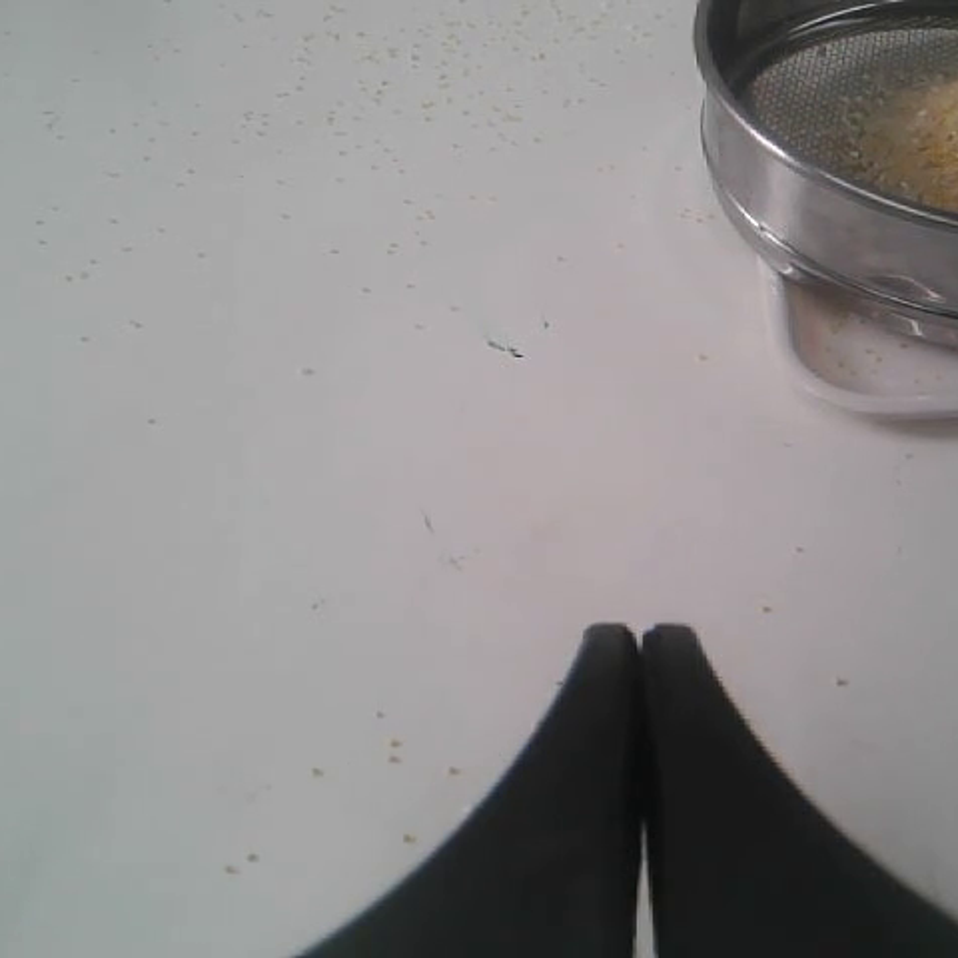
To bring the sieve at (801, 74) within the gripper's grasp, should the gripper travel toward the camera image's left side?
no
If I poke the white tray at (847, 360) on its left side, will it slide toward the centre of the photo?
no
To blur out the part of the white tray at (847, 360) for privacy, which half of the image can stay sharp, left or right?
left
